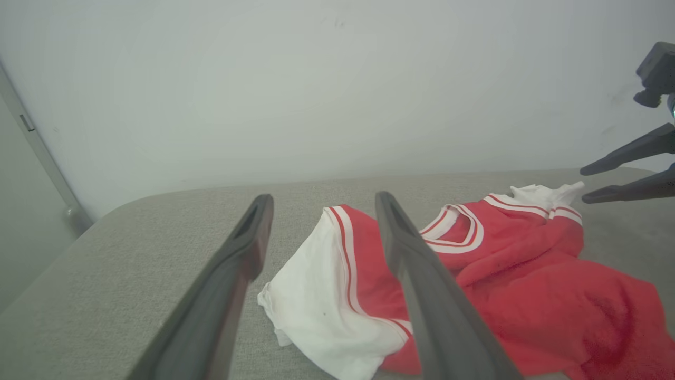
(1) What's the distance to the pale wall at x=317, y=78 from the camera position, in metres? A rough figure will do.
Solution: 0.54
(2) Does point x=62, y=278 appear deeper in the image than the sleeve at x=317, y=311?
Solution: yep
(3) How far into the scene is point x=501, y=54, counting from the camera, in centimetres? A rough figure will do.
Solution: 55
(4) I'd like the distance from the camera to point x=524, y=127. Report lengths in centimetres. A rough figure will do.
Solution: 64
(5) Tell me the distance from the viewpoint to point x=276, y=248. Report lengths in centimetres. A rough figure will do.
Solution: 31
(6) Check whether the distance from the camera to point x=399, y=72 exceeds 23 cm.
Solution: yep
